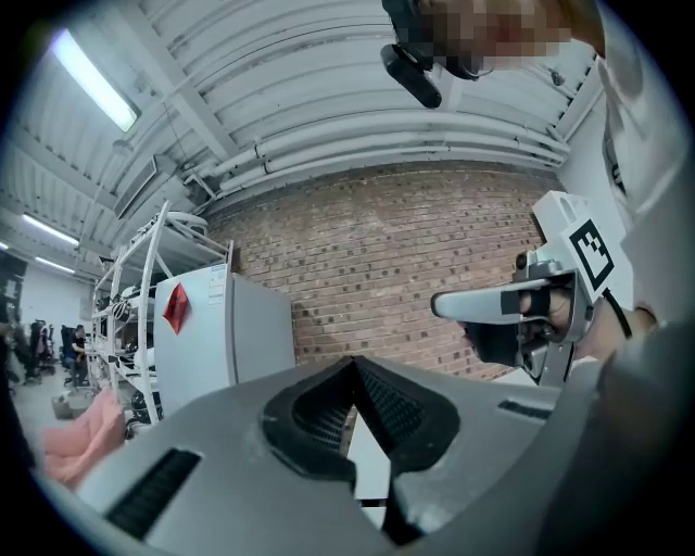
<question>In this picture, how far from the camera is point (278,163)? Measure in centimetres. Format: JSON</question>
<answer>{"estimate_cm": 109.7}</answer>
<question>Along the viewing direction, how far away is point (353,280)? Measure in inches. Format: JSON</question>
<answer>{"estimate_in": 41.6}</answer>
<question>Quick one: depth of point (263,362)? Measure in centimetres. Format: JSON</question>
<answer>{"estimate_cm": 60.6}</answer>
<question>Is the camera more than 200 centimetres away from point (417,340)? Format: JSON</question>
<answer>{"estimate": false}</answer>
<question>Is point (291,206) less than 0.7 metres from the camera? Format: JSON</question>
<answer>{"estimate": false}</answer>
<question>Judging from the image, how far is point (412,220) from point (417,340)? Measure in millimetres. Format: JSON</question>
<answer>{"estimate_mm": 815}</answer>
